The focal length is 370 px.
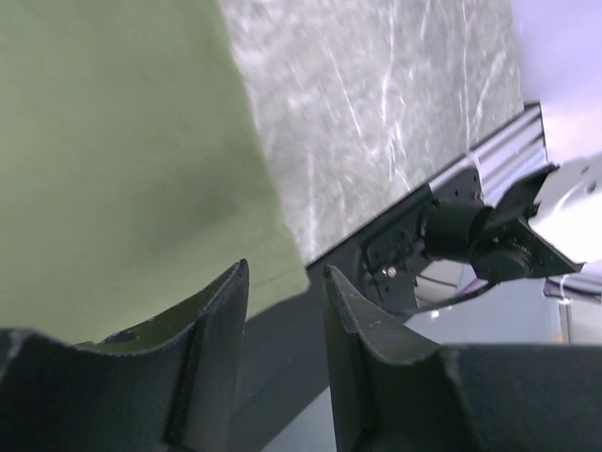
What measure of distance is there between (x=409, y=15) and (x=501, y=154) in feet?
0.771

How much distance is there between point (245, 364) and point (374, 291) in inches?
5.81

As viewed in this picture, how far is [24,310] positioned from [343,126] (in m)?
0.271

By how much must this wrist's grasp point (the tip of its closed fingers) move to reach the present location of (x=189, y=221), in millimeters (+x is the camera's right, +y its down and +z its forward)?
(-72, -22, 112)

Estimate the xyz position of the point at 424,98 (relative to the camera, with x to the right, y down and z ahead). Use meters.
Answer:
(0.133, -0.138, 0.389)

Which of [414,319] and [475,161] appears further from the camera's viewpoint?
[475,161]

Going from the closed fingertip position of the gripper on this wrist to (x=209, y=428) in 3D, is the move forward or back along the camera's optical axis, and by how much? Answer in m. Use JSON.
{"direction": "back", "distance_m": 0.059}

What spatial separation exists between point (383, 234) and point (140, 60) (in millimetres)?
252

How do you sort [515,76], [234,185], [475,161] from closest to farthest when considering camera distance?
[234,185] → [475,161] → [515,76]

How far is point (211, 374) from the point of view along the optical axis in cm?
9.0

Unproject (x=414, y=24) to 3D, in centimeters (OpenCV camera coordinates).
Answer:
(11.5, -20.5, 36.7)

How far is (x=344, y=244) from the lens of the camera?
1.144ft

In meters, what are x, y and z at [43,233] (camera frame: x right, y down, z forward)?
(-0.149, 0.003, 0.213)

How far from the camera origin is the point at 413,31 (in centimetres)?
36.7

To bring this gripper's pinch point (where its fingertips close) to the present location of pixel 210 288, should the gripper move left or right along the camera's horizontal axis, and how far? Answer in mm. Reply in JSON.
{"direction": "left", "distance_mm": 21}

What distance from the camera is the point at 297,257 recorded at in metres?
0.319

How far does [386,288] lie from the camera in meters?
0.375

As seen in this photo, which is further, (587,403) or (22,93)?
(22,93)

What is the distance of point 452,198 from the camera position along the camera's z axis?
1.356 feet

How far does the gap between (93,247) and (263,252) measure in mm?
123

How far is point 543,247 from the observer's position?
0.904 ft

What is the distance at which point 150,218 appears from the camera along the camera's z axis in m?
0.246

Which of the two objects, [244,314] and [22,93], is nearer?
[244,314]

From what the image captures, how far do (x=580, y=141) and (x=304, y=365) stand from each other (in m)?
0.500

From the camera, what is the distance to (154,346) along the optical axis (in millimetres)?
66

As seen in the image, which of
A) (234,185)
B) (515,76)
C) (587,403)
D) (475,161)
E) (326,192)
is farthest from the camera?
(515,76)

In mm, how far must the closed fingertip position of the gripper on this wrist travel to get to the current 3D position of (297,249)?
169
